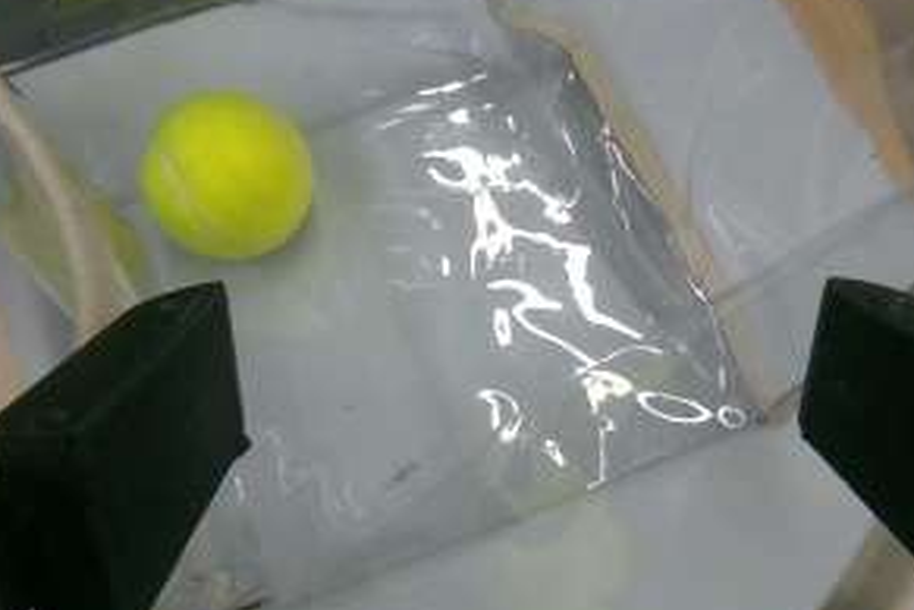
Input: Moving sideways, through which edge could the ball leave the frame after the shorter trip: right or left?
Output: Left
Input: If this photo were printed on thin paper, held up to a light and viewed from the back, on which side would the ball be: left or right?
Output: Right
